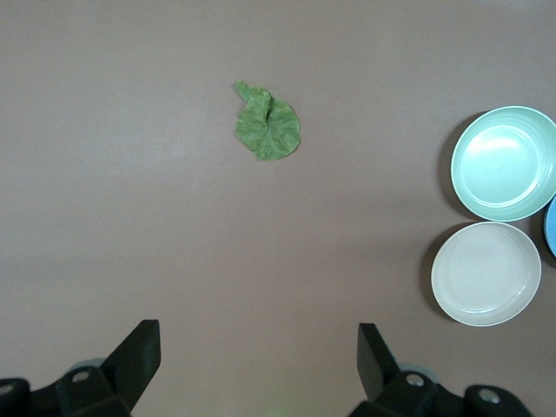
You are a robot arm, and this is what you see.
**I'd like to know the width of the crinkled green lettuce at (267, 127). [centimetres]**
I'd put it at 10.7cm.

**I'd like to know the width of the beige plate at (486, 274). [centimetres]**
I'd put it at 19.8cm.

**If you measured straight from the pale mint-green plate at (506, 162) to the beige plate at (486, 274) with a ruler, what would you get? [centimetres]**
Around 20.8cm, point to point.

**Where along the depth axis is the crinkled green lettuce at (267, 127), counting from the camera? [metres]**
0.588m, roughly.

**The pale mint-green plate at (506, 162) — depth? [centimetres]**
It's about 59.2cm away.

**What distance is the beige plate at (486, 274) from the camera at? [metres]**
Approximately 0.623m.

